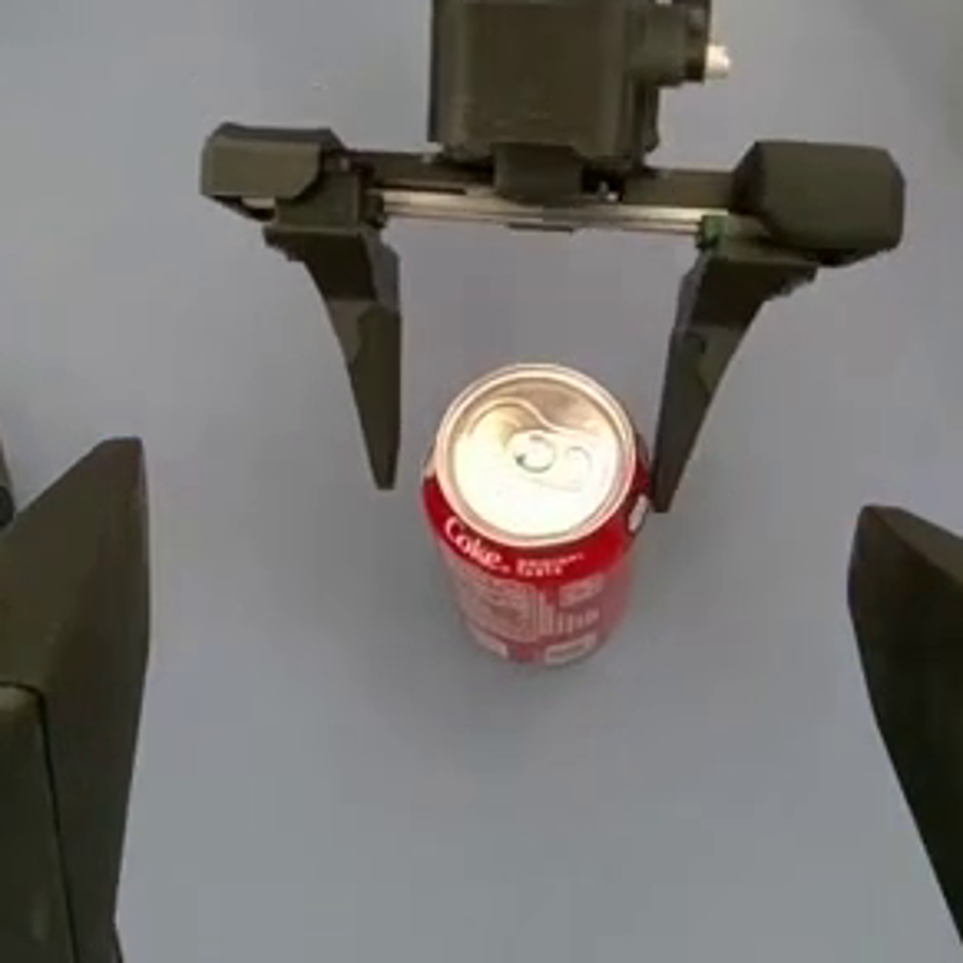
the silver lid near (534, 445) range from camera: 0.29 meters.
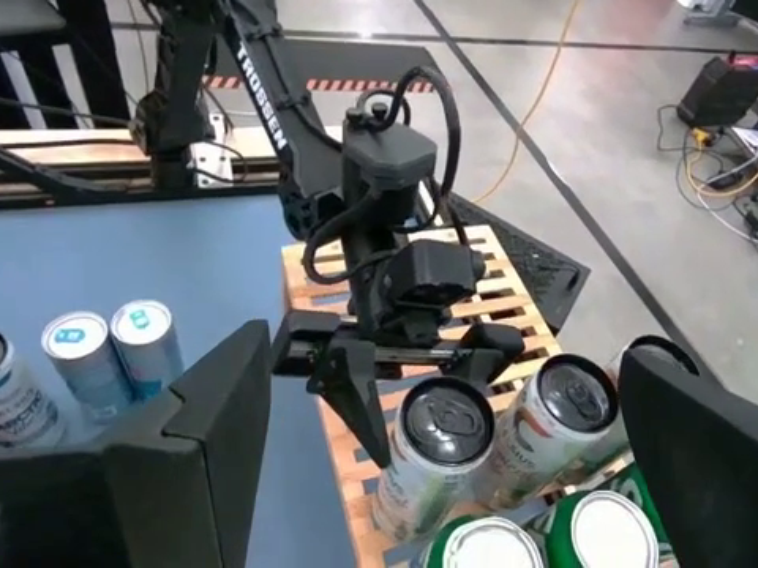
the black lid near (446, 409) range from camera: 0.32 meters.
